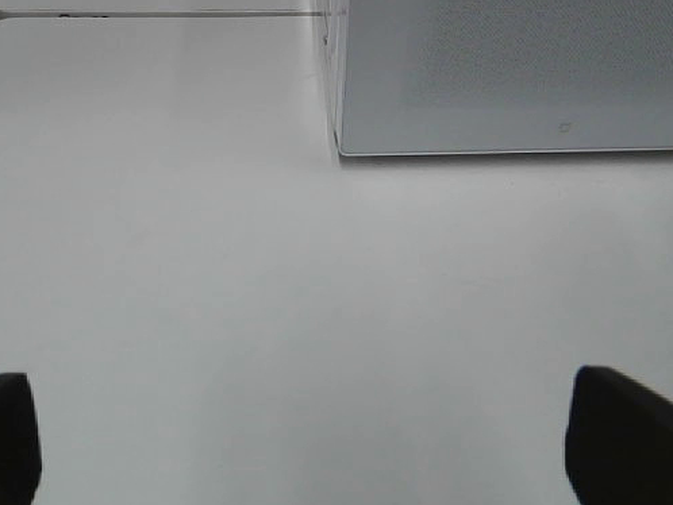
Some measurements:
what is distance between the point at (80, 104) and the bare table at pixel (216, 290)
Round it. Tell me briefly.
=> ~10 inches
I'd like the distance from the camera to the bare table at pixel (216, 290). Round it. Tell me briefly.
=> Estimated at 17 inches.
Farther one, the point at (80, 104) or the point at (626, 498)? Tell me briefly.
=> The point at (80, 104), it's more distant.
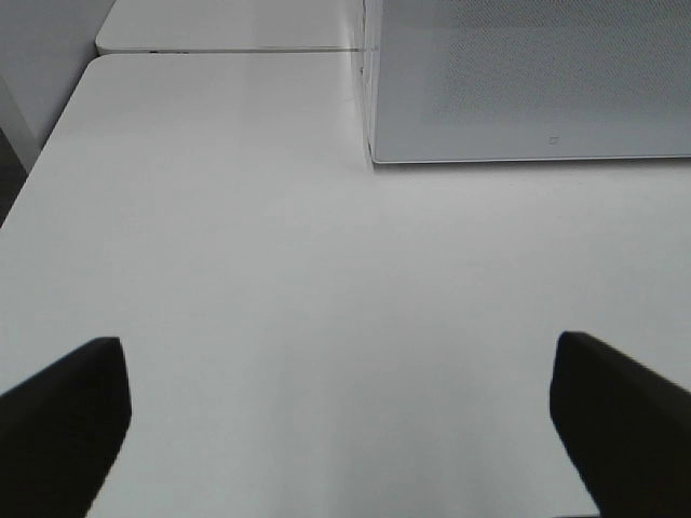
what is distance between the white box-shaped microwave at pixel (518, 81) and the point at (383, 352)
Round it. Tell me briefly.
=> ~10 inches
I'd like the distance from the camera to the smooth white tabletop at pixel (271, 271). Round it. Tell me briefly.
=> Estimated at 18 inches.
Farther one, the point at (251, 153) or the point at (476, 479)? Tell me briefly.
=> The point at (251, 153), it's more distant.
